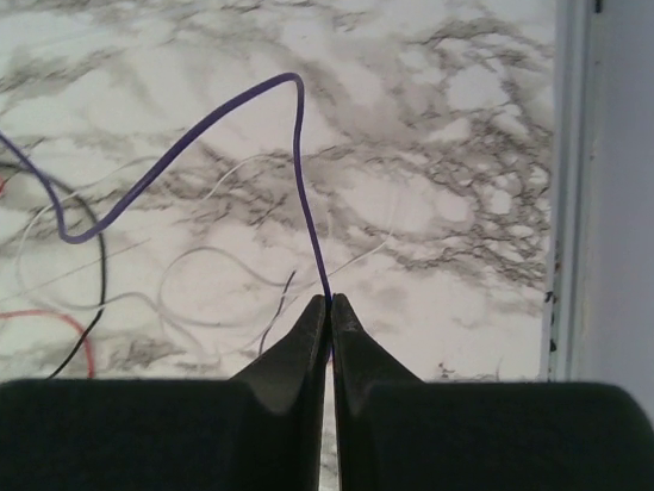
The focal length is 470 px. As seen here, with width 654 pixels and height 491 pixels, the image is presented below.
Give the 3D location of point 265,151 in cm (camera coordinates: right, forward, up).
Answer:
(-4.8, 36.4, 7.2)

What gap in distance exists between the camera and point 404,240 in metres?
0.38

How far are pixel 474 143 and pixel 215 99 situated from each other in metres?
0.22

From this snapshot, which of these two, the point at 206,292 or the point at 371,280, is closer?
the point at 206,292

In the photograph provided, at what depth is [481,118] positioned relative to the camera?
397 mm

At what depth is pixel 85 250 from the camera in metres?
0.34

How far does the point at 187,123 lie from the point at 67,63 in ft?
0.31

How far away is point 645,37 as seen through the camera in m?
0.42

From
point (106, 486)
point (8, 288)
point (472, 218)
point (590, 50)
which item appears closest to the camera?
point (106, 486)

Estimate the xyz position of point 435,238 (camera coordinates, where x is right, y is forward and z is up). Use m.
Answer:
(0.090, 0.388, 0.005)

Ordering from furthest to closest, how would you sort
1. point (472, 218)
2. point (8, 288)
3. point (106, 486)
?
1. point (472, 218)
2. point (8, 288)
3. point (106, 486)

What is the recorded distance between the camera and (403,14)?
1.266 feet

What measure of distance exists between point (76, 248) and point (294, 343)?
0.30 m

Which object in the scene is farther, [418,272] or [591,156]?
[591,156]

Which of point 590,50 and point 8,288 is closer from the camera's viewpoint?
point 8,288

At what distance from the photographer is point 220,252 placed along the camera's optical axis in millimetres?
357

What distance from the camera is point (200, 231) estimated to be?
1.163 ft

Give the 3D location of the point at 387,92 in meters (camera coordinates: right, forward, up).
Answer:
(0.050, 0.382, 0.126)

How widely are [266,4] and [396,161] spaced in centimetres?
16.0

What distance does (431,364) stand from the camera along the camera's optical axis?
15.16 inches

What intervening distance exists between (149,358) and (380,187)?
0.22m

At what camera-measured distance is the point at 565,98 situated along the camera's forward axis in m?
0.42

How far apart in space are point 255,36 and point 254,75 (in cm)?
3.1
